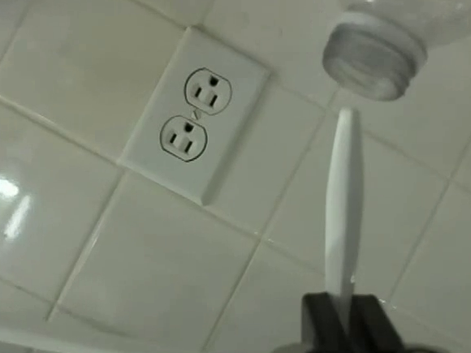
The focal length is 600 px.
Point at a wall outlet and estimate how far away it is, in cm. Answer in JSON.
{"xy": [211, 83], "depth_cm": 43.3}
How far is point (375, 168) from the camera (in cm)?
45.4
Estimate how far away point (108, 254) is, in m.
0.432
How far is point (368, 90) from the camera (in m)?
0.170
